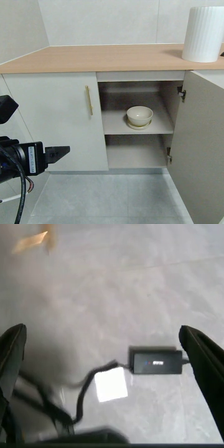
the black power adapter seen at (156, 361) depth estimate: 82.0 centimeters
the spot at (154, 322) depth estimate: 86.0 centimeters
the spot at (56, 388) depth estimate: 78.5 centimeters
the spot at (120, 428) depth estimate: 84.5 centimeters
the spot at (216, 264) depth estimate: 91.2 centimeters
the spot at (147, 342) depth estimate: 85.9 centimeters
